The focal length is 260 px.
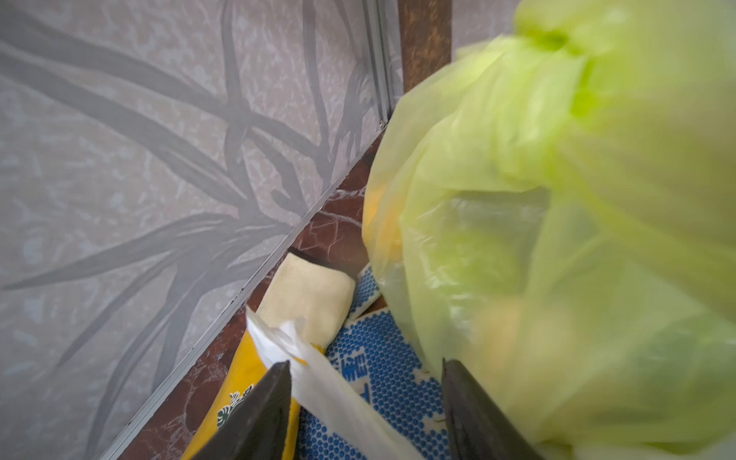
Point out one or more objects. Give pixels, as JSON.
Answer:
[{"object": "white handle strip", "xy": [319, 383]}, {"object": "knot", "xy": [558, 44]}]

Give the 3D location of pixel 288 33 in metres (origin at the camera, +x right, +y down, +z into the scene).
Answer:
(-0.098, -0.231, 0.326)

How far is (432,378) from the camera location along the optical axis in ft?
0.27

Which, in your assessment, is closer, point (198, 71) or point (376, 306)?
point (376, 306)

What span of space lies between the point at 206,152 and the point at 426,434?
1.008 feet

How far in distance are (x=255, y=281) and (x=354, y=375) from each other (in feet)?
0.69

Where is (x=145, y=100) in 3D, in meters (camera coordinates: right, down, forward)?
(-0.192, -0.105, 0.224)

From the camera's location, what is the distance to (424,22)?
0.24m

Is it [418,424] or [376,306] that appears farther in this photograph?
[376,306]

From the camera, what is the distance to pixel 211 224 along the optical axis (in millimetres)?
294

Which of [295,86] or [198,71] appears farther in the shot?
[295,86]

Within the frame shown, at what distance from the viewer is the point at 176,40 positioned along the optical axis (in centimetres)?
23.3

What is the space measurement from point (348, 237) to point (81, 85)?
24.4cm

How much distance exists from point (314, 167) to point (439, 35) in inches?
9.46

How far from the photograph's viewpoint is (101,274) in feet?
0.73

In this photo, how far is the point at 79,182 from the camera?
0.659ft

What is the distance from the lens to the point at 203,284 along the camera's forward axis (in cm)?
30.0

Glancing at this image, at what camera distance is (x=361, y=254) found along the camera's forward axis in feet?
0.90
